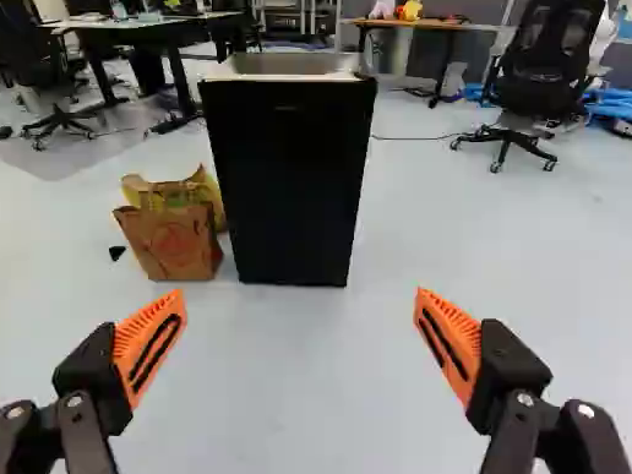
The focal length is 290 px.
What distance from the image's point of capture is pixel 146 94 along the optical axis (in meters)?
3.183

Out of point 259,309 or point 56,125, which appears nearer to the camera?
point 259,309

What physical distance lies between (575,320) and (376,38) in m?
3.352

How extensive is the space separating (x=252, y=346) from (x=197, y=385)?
20.7cm

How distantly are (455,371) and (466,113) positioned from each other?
327.9cm

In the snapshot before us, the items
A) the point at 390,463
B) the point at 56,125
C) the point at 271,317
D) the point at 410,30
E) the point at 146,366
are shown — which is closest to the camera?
the point at 146,366

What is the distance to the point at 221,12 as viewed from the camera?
2249 millimetres

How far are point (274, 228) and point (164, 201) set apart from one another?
655 mm

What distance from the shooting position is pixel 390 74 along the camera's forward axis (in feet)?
11.330

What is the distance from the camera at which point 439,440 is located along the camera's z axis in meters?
0.831

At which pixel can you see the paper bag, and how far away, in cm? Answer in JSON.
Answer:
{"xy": [173, 241], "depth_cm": 113.2}

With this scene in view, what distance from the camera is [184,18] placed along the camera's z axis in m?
1.905

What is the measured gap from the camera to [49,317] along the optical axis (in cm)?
104.0

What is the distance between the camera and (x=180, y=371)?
93.0 centimetres

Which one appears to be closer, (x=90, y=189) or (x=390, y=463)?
(x=390, y=463)

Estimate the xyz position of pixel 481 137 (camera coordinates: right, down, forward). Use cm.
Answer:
(121.0, -72.9, 219.7)

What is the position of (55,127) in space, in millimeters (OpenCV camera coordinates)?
(-2153, -903, 2238)

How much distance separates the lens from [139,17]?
183.6 centimetres
